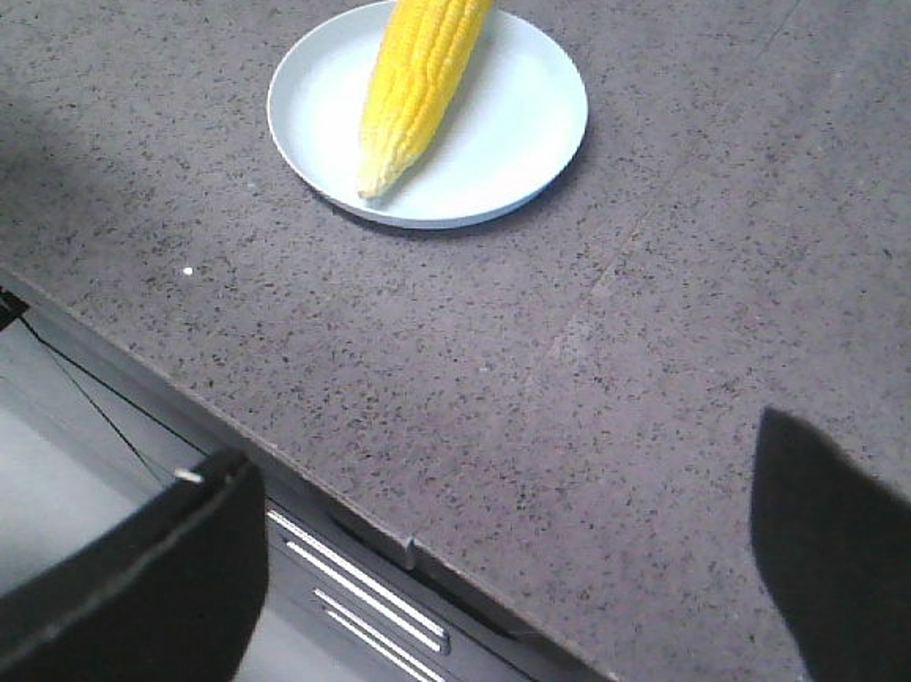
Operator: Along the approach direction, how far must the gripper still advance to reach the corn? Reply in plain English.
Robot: Roughly 34.7 cm ahead of the tips.
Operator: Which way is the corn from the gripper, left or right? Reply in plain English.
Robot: Hmm, left.
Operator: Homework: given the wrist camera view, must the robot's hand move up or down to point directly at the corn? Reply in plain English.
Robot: Up, in its own frame.
